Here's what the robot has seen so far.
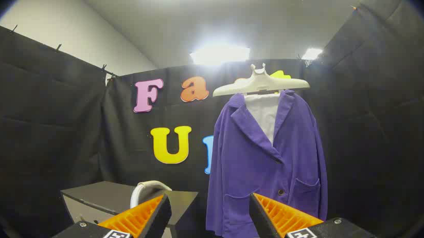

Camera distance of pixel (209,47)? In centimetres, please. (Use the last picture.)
It's 287.8cm away.
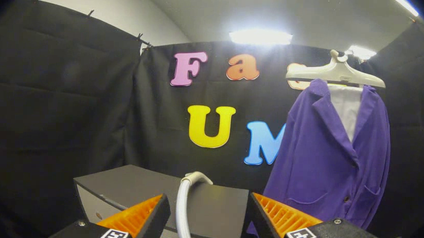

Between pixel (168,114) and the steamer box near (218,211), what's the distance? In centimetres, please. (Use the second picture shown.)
Estimated: 79.8cm.
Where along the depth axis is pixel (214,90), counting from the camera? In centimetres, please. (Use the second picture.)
It's about 107.6cm away.
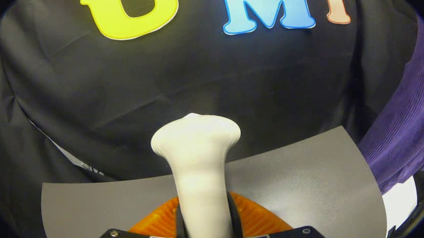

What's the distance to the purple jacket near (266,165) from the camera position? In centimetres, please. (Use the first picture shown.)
Its depth is about 48.7cm.
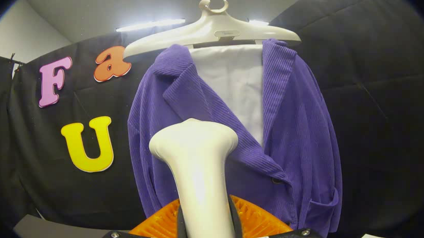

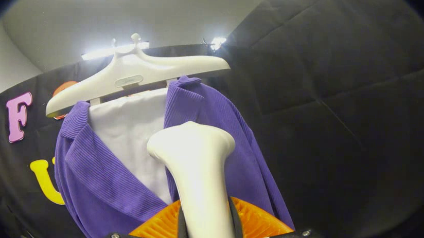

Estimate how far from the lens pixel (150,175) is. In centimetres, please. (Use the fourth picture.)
Roughly 21.6cm from the viewpoint.
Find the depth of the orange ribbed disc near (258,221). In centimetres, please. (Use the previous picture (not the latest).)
I'd estimate 8.8cm.
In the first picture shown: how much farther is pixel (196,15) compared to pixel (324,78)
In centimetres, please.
Roughly 106.6cm.
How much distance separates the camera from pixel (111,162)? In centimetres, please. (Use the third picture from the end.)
It's about 58.9cm away.
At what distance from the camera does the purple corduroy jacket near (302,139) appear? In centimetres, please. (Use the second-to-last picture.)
Its depth is about 23.9cm.
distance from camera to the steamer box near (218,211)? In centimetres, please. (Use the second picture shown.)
The camera is 36.0cm from the steamer box near (218,211).
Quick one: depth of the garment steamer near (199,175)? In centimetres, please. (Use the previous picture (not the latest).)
12.4cm, roughly.
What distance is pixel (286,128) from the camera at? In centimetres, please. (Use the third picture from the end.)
Estimated at 66.6cm.
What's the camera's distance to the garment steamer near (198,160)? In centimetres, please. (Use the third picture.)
I'd estimate 13.2cm.
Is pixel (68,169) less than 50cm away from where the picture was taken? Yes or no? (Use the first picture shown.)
no
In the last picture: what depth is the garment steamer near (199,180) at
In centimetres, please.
12.2cm.
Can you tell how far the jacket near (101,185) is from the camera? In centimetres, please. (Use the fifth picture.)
I'd say 15.2cm.
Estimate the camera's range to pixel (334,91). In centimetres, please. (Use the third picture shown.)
It's roughly 56.5cm from the lens.
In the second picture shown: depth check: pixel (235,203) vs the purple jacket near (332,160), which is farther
It would be pixel (235,203).
